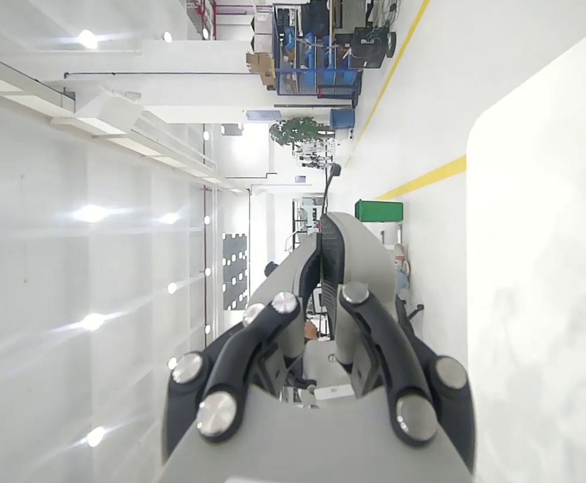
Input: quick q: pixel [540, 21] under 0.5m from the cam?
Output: nope
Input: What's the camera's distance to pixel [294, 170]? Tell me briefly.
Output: Pixel [294, 170] sits about 7.06m away.
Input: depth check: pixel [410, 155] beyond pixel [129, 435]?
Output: nope
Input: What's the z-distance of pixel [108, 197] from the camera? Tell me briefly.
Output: Roughly 4.75m.
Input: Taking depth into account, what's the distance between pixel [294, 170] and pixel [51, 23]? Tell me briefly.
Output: I'd say 4.80m.
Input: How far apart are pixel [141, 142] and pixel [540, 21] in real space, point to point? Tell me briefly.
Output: Somewhere around 5.40m.
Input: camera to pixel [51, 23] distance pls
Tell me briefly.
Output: Approximately 3.71m.
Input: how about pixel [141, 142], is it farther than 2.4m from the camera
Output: yep
